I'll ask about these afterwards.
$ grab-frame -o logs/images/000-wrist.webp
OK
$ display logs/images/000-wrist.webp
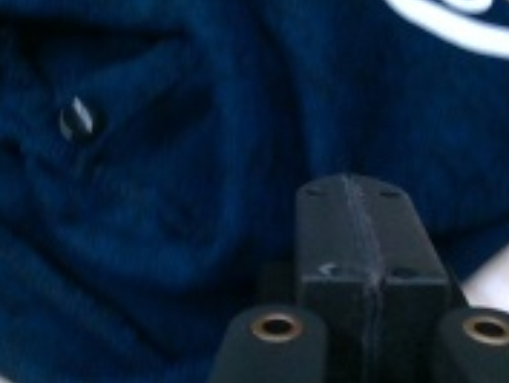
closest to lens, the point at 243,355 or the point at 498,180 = The point at 243,355.
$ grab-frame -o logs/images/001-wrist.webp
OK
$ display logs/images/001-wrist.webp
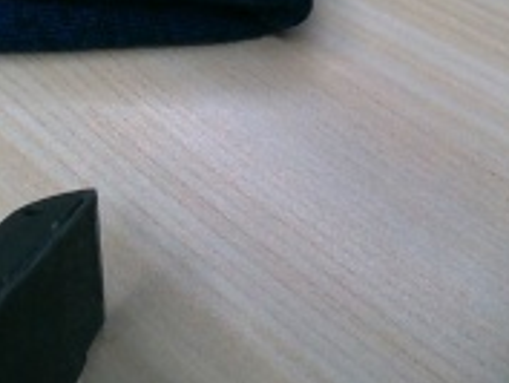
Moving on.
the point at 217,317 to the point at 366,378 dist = 27 mm.
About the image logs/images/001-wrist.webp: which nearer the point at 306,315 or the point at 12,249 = The point at 12,249.
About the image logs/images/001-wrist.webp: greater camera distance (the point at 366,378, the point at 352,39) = The point at 352,39.
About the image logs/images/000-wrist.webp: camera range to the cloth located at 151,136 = 175 mm.
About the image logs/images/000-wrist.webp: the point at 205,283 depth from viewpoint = 157 mm.
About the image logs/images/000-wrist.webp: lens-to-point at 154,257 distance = 163 mm.
